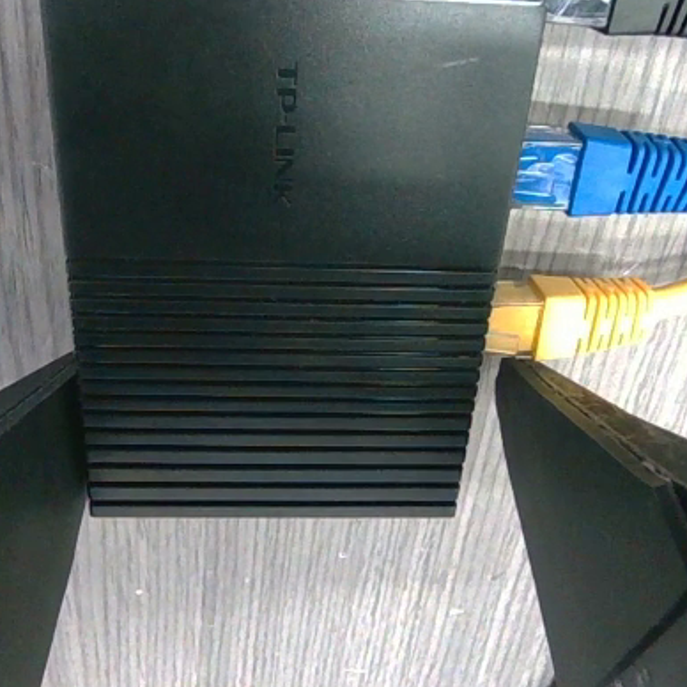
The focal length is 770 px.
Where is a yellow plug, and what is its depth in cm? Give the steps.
Position in the image: (560, 316)
Edges: (570, 277), (570, 355)
Span in pixels = 355 - 277 = 78 px
Real span: about 1.4 cm
Depth = focal length * real span / span in pixels = 770 * 1.4 / 78 = 13.8 cm
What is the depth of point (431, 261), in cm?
11.4
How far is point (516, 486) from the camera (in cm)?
13.6
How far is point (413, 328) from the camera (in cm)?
11.8
